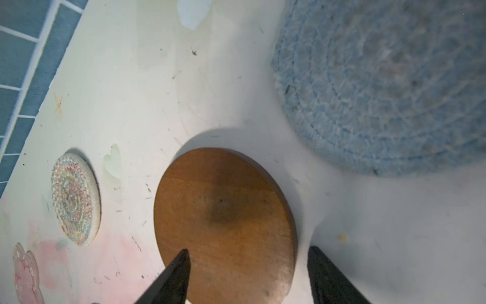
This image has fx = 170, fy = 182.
Q1. Straight-line distance, gripper fingertips to the brown coaster at x=223, y=205?
A1. 29 mm

